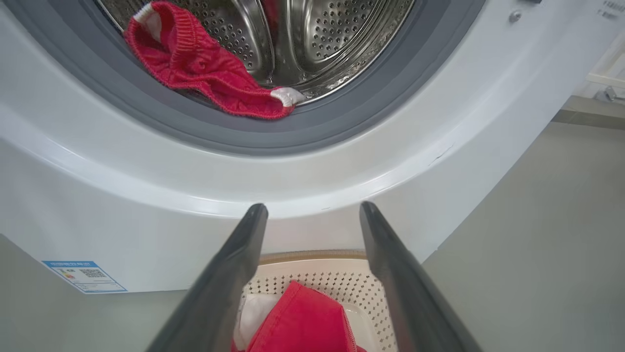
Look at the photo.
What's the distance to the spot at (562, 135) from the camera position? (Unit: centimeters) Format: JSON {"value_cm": 96.8}
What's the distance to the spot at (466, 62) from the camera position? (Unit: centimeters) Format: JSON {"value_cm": 19.0}
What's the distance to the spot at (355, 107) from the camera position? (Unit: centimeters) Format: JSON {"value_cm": 22.4}
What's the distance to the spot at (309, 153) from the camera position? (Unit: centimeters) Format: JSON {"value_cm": 24.1}
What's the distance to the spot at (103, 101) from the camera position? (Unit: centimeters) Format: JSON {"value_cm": 17.7}
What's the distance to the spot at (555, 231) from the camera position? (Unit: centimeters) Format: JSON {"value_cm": 59.5}
